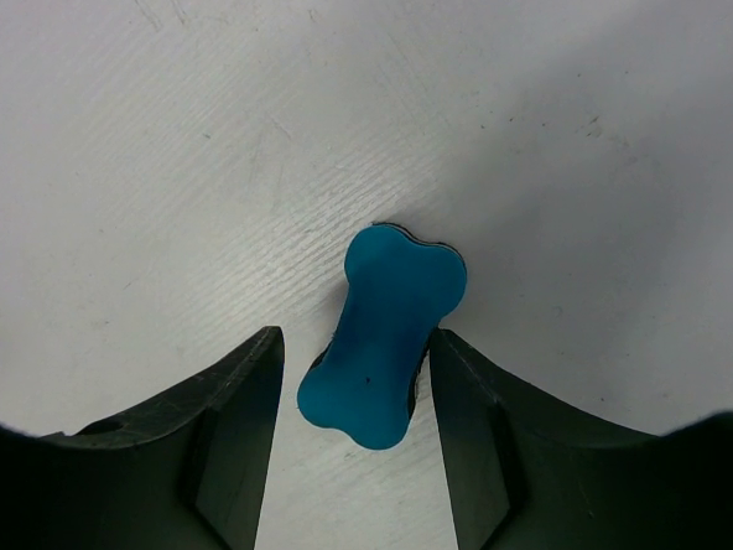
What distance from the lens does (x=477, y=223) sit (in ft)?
0.536

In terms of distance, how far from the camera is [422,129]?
0.161m

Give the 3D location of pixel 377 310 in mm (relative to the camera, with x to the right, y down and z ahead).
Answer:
(3, 11, 155)

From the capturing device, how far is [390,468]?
185 mm

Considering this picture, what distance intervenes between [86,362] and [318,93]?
0.147 meters

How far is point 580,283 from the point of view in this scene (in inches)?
6.32

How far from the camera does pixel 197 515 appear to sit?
0.073 metres

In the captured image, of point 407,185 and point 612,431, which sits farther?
point 407,185

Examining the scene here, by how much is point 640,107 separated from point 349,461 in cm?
15.7

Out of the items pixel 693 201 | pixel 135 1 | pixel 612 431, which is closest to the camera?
pixel 612 431

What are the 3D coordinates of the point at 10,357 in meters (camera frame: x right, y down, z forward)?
(-0.157, 0.036, 0.209)

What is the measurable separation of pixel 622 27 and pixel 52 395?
0.257m

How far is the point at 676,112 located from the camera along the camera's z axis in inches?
5.79

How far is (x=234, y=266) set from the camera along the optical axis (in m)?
0.182

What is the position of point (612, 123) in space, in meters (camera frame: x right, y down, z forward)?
(0.076, -0.047, 0.151)

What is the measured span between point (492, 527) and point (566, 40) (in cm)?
13.9

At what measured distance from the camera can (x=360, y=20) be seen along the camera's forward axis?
6.24 inches

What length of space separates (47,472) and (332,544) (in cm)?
17.8

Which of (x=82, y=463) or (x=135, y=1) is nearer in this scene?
(x=82, y=463)

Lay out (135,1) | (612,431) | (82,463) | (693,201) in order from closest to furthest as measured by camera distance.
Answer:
(82,463) → (612,431) → (693,201) → (135,1)

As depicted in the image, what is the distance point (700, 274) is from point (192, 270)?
17.4 centimetres

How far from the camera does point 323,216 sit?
0.172 m
